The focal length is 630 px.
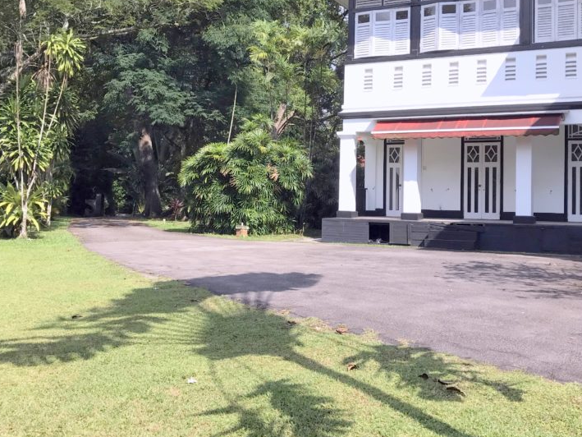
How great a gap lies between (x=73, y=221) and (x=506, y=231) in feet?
52.3

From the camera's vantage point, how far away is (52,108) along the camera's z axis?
688 inches

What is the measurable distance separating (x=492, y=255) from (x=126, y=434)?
1151 cm

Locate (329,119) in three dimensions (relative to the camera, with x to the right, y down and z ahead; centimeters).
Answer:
(165, -423, 2665)

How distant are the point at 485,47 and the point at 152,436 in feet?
48.9

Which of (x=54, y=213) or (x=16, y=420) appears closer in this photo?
(x=16, y=420)

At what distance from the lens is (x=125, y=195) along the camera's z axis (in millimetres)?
32134

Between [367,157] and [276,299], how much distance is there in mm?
11644

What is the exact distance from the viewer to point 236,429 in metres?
3.69

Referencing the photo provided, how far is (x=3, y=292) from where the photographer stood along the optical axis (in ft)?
27.2

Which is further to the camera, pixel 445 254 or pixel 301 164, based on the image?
pixel 301 164

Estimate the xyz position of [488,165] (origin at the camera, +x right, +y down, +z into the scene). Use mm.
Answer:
(5549, -1494, 17546)

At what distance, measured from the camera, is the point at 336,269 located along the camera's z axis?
10.8 meters

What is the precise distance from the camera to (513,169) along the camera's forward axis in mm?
17275

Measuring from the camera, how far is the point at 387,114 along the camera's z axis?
17231mm

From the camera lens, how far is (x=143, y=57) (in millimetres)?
22797

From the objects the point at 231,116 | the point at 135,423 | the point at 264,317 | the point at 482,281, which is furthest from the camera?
the point at 231,116

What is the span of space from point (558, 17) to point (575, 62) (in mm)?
1287

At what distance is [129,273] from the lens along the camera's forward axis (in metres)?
10.0

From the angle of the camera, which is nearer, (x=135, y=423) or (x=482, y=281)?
(x=135, y=423)

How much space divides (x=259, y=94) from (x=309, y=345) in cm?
2058

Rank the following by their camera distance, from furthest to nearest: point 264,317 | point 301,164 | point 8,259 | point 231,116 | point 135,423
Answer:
point 231,116 > point 301,164 > point 8,259 > point 264,317 > point 135,423

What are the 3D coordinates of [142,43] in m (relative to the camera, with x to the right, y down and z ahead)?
(-5.44, -6.40, 22.85)
